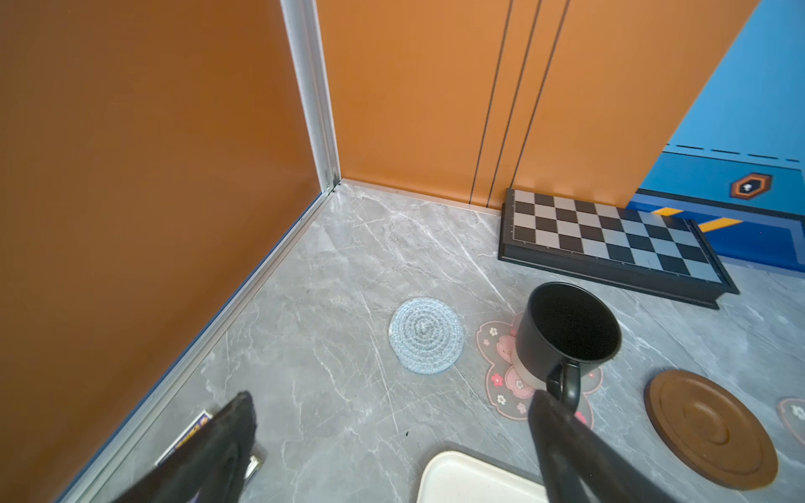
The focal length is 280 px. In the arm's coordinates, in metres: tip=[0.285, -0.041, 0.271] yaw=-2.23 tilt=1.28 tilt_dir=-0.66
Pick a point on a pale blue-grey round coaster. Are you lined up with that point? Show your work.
Pale blue-grey round coaster: at (426, 335)
Spot straight below the gripper: below the picture
Offset right in the picture ≈ 0.055 m
Offset up in the picture ≈ 0.170 m
Picture right, in the arm's axes = (cos(yaw), sin(yaw)) = (cos(-2.23), sin(-2.23)) = (-0.612, -0.790)
Picture up, in the arm's axes = (-sin(yaw), cos(yaw)) = (0.790, -0.612)
Move = offset right × picture right + offset up × picture up = 0.055 × (-0.612, -0.790) + 0.170 × (0.790, -0.612) = (0.101, -0.147) m
Target = tip + move = (0.285, -0.041) + (0.101, -0.147) = (0.386, -0.188) m
Length of the move = √(0.101² + (-0.147)²) = 0.178 m
Lined up (within 0.02 m)? 0.178 ≥ 0.02, so no
